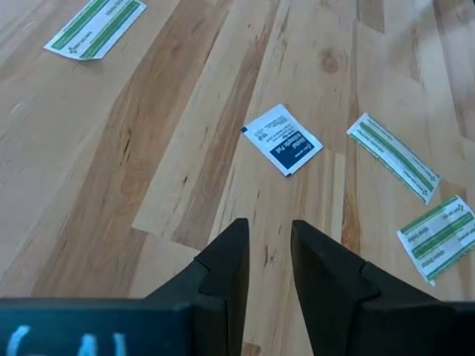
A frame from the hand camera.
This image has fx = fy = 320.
Depth of the square packet from the viewer?
A) 0.494 m
B) 0.124 m
C) 0.062 m
D) 0.248 m
=> D) 0.248 m
Determine the physical width of the square packet.
A) 0.111 m
B) 0.051 m
=> B) 0.051 m
